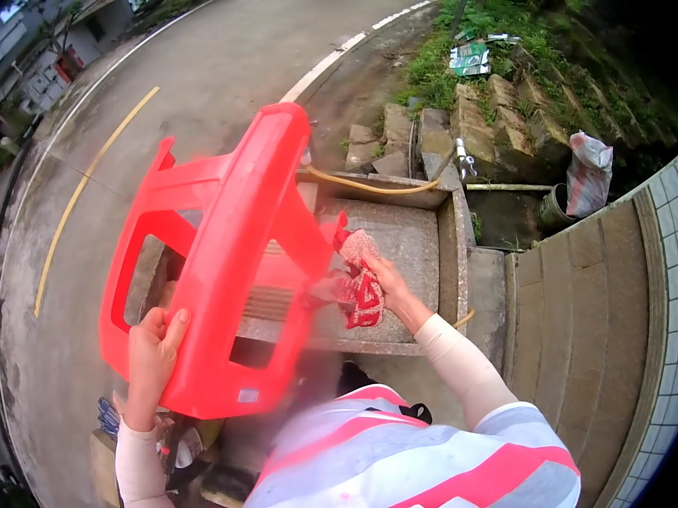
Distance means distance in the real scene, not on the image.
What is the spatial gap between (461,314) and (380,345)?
0.283 metres

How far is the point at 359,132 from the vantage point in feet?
7.383

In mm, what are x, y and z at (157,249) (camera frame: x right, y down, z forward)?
(-587, -14, 701)

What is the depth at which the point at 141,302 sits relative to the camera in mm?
657

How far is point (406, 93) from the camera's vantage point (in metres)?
2.174

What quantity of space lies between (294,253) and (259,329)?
406 mm

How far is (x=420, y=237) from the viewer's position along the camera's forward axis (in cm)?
101.7

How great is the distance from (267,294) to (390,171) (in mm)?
1532

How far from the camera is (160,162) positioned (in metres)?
0.406

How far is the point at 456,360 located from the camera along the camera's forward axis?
36.1 centimetres

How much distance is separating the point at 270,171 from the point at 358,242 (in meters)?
0.210

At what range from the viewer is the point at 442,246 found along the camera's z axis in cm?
97.8

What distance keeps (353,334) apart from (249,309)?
34.6cm

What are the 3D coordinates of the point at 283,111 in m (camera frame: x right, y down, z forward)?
(-0.083, -0.224, 0.358)

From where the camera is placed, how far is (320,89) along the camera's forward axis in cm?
247.3

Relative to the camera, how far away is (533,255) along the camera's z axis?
1175mm

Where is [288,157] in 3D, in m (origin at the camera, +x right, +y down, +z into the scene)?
(-0.073, -0.143, 0.364)
